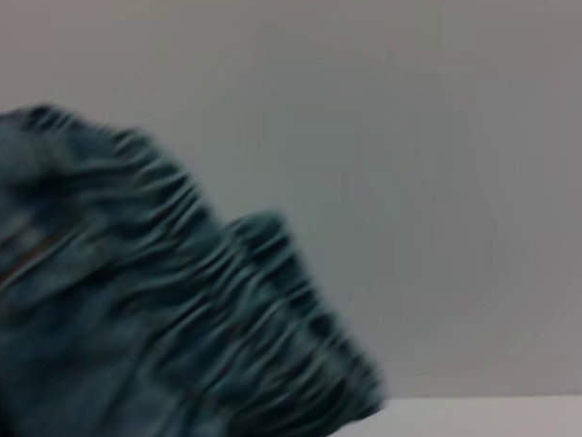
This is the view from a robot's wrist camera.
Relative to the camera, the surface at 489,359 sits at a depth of 39.1 cm.
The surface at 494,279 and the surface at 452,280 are 2.6 cm apart.
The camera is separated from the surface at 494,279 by 36.9 cm.
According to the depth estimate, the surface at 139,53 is 39.0 cm from the camera.
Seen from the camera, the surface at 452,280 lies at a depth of 37.9 cm.
